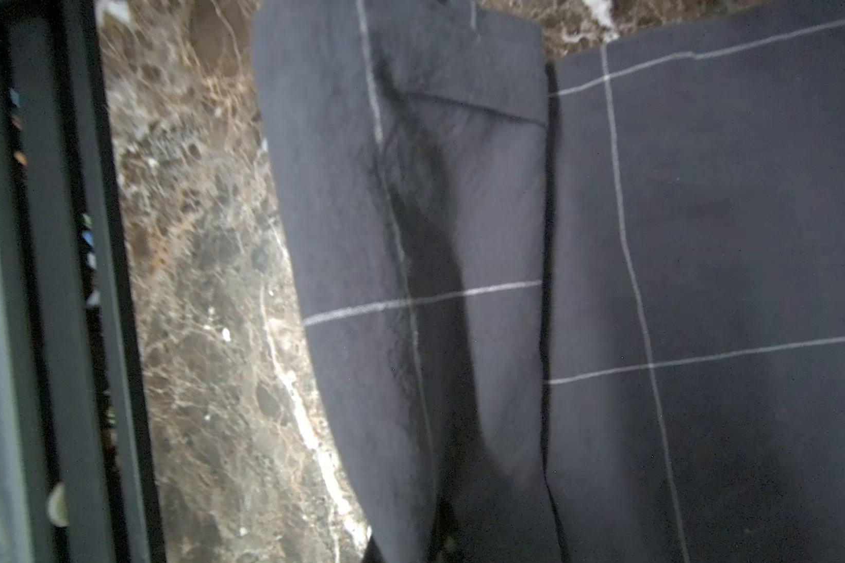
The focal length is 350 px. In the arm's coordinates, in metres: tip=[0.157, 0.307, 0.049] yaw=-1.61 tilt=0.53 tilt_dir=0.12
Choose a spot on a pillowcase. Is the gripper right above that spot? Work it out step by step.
Pillowcase: pixel (724, 268)
Going straight down, the gripper lands at: (413, 513)
Gap right in the picture ≈ 0.100 m
Gap up in the picture ≈ 0.067 m
Picture right, in the arm's axes = (cos(yaw), sin(yaw)) = (cos(-1.61), sin(-1.61)) = (-0.039, -0.999)
Picture up, in the arm's axes = (-sin(yaw), cos(yaw)) = (0.999, -0.039)
Move = gap right × picture right + gap up × picture up = 0.100 × (-0.039, -0.999) + 0.067 × (0.999, -0.039) = (0.063, -0.103) m
Goal = tip + move = (0.157, 0.307) + (0.063, -0.103) = (0.220, 0.204) m
Length of the move = √(0.063² + (-0.103)²) = 0.121 m
Lined up (within 0.02 m)? 0.121 ≥ 0.02, so no
